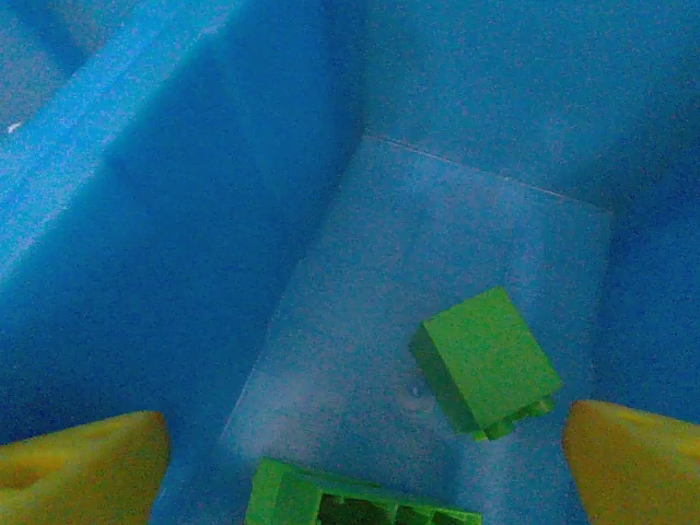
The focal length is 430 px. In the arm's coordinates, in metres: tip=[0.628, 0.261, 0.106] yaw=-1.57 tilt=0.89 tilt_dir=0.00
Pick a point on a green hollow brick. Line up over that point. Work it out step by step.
Green hollow brick: at (492, 377)
Going straight down, the gripper lands at: (357, 441)
Gap right in the picture ~ 0.044 m
Gap up in the picture ~ 0.018 m
Picture right, in the arm's axes = (cos(yaw), sin(yaw)) = (cos(-1.57), sin(-1.57)) = (0.001, -1.000)
Picture up, in the arm's axes = (-sin(yaw), cos(yaw)) = (1.000, 0.001)
Move = gap right * picture right + gap up * picture up = 0.044 * (0.001, -1.000) + 0.018 * (1.000, 0.001) = (0.018, -0.044) m
Target = tip + move = (0.628, 0.261) + (0.018, -0.044) = (0.646, 0.217) m
Length of the move = sqrt(0.018**2 + (-0.044)**2) = 0.048 m
Lined up already (within 0.02 m)? 0.048 >= 0.02, so no
